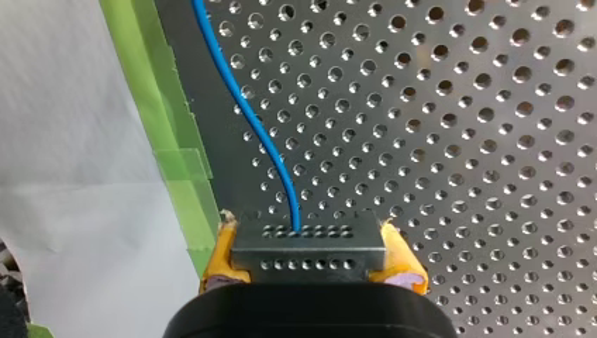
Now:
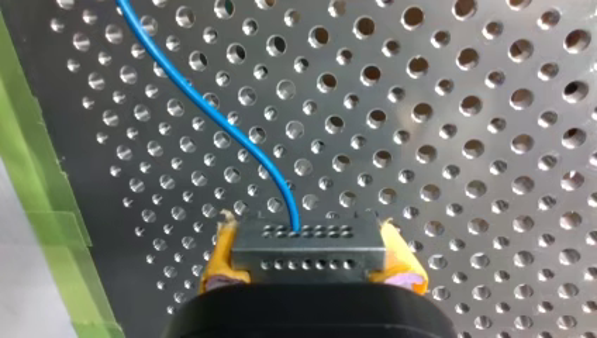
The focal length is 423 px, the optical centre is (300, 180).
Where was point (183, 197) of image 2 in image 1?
[297, 129]
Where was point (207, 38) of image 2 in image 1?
out of view
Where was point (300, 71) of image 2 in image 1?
[411, 6]
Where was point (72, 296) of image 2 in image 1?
[191, 224]
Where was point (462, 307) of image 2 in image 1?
[545, 213]
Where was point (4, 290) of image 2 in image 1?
[127, 224]
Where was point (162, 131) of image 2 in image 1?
[282, 70]
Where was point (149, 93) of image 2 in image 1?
[273, 36]
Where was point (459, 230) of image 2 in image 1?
[548, 142]
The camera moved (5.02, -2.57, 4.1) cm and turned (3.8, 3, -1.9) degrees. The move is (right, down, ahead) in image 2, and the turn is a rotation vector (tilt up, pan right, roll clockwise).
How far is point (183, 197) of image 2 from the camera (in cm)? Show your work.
In image 1: (297, 129)
Lens distortion: small
With the camera's turn undone = (297, 129) rotated by (-3.8, -3, 1.9) degrees = (276, 157)
Disparity in x = 276 - 183 = 93 px
Pixels from centre = 276 - 300 = -24 px
Depth = (focal length * move right - pixels from centre * move ahead) / disparity = (423 * 5.02 - (-24) * 4.1) / 93 = (2123.46 - (-98.4)) / 93 = 2221.86 / 93 = 23.9 cm
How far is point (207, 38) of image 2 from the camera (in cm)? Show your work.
In image 1: out of view, so can't triangulate
Depth by eye ~ 20.0 cm
